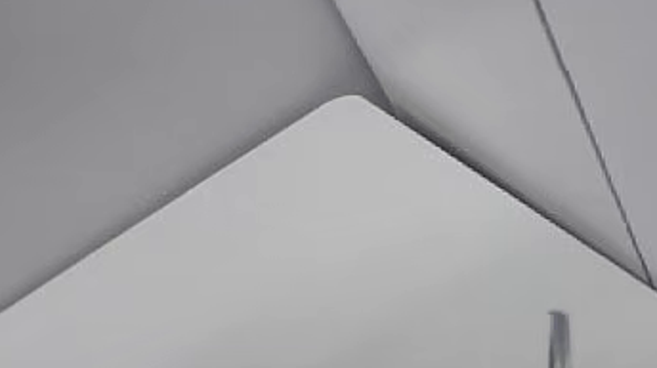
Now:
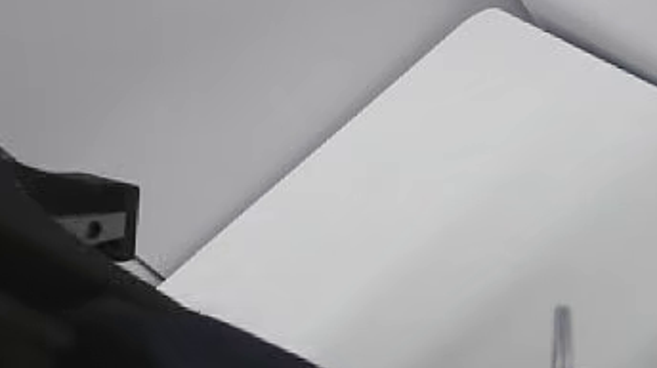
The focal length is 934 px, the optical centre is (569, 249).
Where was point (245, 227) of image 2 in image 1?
[53, 290]
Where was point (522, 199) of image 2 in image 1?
[372, 294]
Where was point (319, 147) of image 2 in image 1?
[149, 212]
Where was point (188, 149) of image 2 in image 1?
out of view
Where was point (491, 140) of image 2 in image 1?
[343, 229]
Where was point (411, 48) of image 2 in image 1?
[261, 121]
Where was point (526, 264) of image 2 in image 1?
[372, 363]
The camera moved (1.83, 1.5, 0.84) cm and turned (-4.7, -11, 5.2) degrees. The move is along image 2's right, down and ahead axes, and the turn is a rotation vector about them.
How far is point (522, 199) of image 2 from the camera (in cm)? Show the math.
Match in image 1: (372, 294)
Lens distortion: small
Corrected for the turn = (372, 294) rotated by (4.7, 11, -5.2) degrees = (555, 226)
Shift in x = 555 - 522 = 33 px
Pixels from centre = 555 - 569 = -14 px
Depth = (focal length * move right - pixels from centre * move ahead) / shift = (934 * 1.83 - (-14) * 0.84) / 33 = (1709.22 - (-11.76)) / 33 = 1720.98 / 33 = 52.2 cm
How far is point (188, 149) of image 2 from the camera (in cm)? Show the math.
Match in image 1: out of view, so can't triangulate
Estimated depth ~ 71.9 cm
